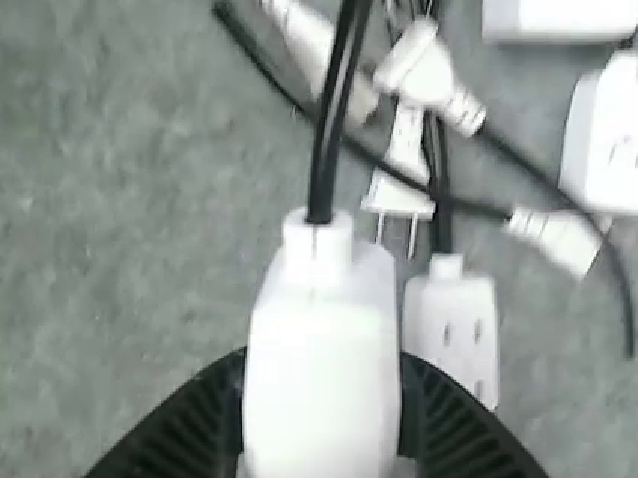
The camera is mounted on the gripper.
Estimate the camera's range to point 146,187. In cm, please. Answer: 22.6 cm
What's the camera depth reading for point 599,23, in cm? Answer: 24.0 cm
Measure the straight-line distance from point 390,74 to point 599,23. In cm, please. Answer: 7.7 cm
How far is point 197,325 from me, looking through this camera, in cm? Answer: 23.3 cm
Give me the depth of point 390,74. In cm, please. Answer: 24.1 cm
